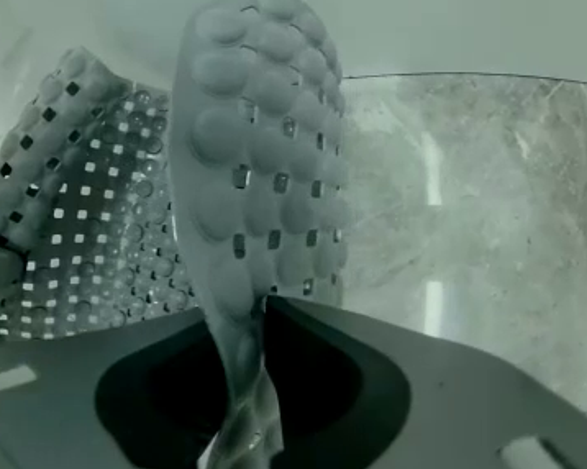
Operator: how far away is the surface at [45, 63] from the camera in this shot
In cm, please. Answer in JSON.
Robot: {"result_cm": 18.5}
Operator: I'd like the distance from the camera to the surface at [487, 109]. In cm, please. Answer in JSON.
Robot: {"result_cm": 18.7}
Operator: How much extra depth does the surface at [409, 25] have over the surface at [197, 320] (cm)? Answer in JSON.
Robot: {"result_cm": 7.2}
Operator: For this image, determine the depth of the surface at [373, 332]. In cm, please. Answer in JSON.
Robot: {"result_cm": 8.0}
